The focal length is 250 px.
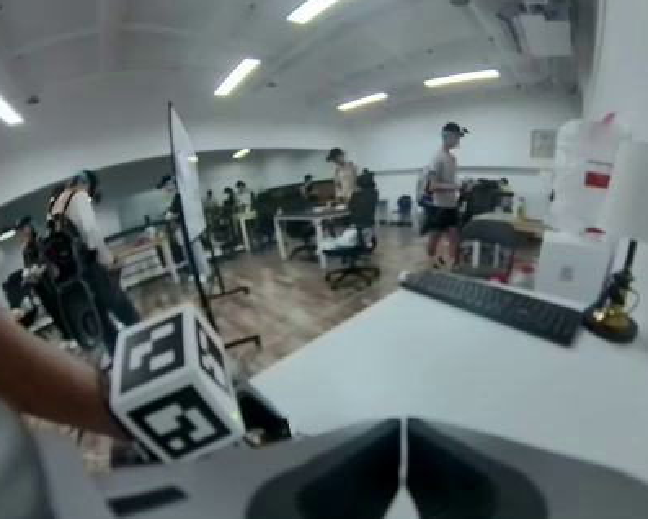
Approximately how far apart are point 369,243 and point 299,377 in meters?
2.301

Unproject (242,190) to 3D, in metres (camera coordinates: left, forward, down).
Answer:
(1.924, 5.893, -1.608)

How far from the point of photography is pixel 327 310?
87.28 inches

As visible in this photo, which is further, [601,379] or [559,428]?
[601,379]

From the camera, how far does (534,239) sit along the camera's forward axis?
3.314 metres

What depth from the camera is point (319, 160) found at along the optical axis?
21.921 ft

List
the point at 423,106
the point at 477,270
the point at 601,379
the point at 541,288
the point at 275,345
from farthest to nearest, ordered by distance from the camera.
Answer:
the point at 423,106
the point at 275,345
the point at 477,270
the point at 541,288
the point at 601,379

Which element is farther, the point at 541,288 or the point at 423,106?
the point at 423,106

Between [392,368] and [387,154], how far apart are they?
6424mm

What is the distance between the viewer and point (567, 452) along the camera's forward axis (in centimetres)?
11.9

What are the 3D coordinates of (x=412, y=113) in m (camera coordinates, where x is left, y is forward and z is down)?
(-1.836, 5.181, -3.530)

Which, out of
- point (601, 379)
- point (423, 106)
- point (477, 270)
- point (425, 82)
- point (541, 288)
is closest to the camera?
point (601, 379)

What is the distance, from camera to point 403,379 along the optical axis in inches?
12.36

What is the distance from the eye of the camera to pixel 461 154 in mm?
4599

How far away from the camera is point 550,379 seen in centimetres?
21.9

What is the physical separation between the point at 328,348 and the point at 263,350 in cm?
152.6

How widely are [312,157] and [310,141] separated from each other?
0.718 meters

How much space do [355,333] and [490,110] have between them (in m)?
5.728

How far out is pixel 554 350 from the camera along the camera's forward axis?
10.60 inches

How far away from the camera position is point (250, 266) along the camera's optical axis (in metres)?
4.153

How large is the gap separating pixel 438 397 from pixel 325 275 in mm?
2909

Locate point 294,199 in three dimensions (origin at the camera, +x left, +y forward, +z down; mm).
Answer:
(513, 4302, -1008)

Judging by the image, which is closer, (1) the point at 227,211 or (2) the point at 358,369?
(2) the point at 358,369
